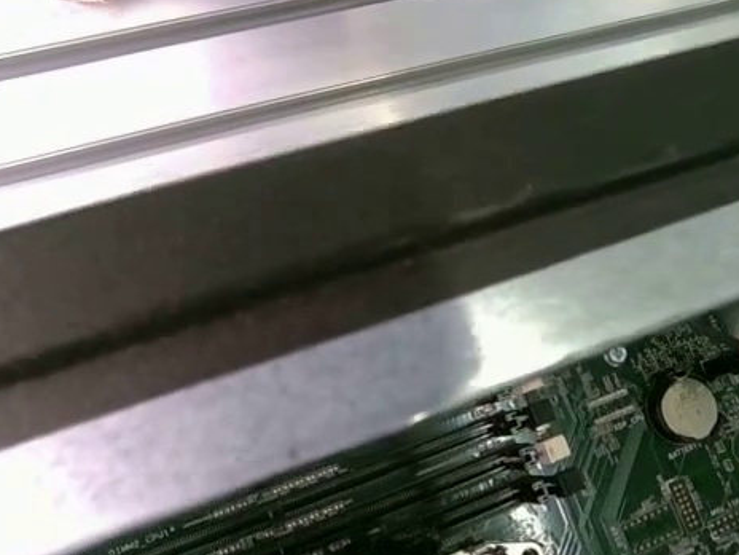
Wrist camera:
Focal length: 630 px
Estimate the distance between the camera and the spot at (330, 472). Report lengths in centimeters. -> 17.9 centimetres
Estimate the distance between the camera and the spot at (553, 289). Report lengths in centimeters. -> 4.2 centimetres
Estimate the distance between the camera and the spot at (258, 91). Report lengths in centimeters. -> 23.2 centimetres
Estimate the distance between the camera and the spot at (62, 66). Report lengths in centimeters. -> 22.2 centimetres
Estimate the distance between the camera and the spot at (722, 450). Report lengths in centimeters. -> 20.4 centimetres
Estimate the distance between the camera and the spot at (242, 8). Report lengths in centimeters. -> 24.1 centimetres
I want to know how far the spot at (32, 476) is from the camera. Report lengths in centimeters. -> 3.4 centimetres
